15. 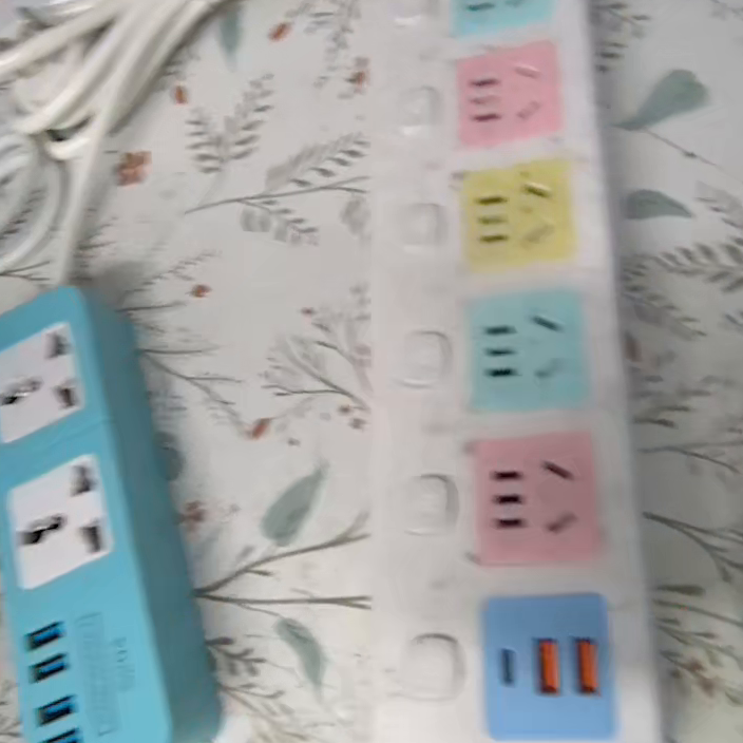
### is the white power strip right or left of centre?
Right

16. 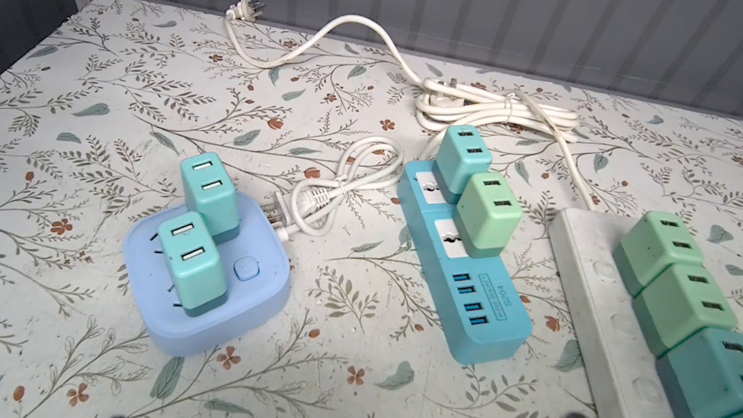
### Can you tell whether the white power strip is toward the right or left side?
Right

